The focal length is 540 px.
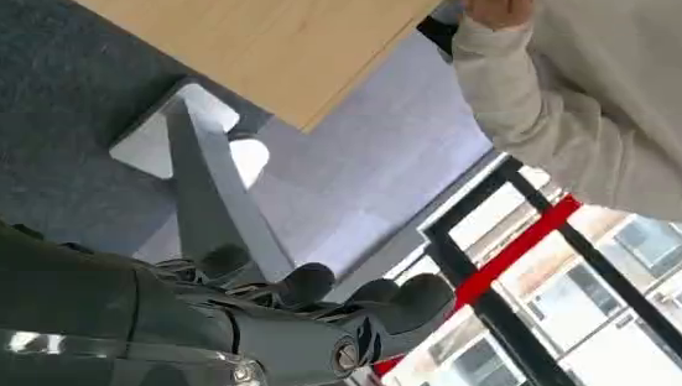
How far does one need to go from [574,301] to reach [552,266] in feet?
0.819

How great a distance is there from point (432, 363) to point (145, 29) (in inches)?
151.97

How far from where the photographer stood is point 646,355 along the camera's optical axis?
325.9 cm

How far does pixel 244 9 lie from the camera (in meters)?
0.449

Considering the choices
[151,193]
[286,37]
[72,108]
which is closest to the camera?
[286,37]

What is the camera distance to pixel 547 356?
3396 mm

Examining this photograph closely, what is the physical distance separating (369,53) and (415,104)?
1982 mm

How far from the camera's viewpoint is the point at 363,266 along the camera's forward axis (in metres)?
3.847

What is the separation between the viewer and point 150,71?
141.3 centimetres

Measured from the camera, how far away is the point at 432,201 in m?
3.653

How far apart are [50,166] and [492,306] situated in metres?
2.928

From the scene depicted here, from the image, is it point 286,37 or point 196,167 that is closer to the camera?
point 286,37

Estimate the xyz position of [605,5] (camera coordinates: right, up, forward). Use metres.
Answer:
(0.368, 0.262, 0.750)

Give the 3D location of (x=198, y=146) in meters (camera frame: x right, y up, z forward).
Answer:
(-0.395, 0.129, 1.452)

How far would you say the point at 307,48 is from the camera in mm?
540

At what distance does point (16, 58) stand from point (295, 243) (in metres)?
1.928

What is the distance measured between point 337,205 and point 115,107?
1592 mm

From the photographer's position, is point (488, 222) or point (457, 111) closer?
point (457, 111)

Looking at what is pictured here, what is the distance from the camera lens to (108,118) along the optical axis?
144.9 centimetres

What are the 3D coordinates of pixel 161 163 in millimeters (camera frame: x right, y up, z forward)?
(-578, 94, 1684)

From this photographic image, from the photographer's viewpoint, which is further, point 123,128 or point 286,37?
point 123,128

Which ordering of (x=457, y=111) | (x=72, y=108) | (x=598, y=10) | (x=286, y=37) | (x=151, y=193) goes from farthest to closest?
1. (x=457, y=111)
2. (x=151, y=193)
3. (x=72, y=108)
4. (x=598, y=10)
5. (x=286, y=37)

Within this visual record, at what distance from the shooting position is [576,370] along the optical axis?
3420 millimetres
